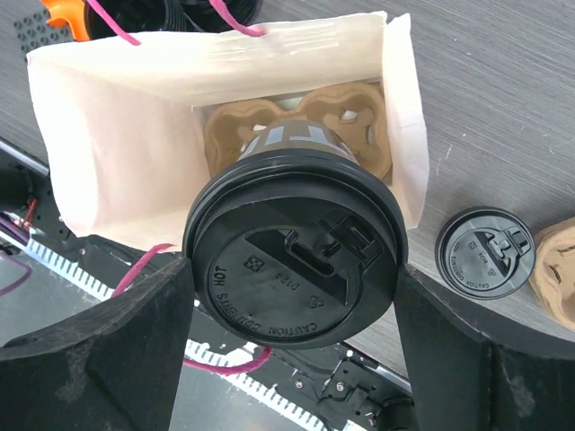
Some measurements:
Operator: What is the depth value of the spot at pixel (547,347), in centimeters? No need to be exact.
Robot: 6 centimeters
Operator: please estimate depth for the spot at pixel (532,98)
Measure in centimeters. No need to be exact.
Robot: 42 centimeters
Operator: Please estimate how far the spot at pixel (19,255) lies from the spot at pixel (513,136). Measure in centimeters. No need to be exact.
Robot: 68 centimeters
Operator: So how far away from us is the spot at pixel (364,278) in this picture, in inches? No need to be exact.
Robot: 5 inches
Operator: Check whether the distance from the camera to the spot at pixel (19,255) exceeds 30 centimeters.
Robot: Yep
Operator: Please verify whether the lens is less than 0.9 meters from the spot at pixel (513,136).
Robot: Yep
